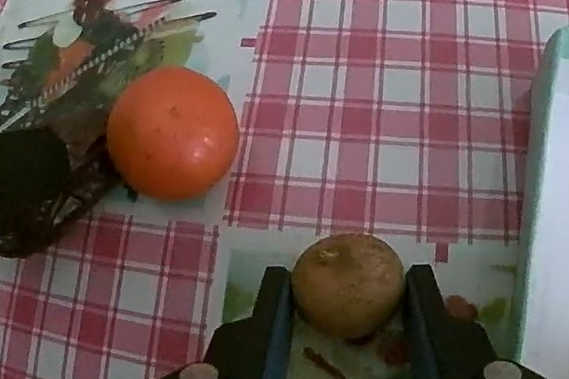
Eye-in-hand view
Which direction, right or left, would a robot push the white tray seen at <540, 115> to get it to the small tan-brown round fruit seen at <348, 285>? Answer in JSON. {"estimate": "left"}
Could you check if the orange mandarin is to the left or right of the white tray seen at <540, 115> in this image? Answer in JSON. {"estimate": "left"}
If the gripper fingers can only open to 0.011m, is the small tan-brown round fruit seen at <348, 285> too wide to fit between them? Answer in JSON. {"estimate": true}
The small tan-brown round fruit seen at <348, 285> is the goal: which vertical direction on screen gets the orange mandarin there? Answer in JSON. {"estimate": "down"}
In the image, should the small tan-brown round fruit seen at <348, 285> move up or down to reach the white tray seen at <540, 115>? Answer in JSON. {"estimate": "up"}
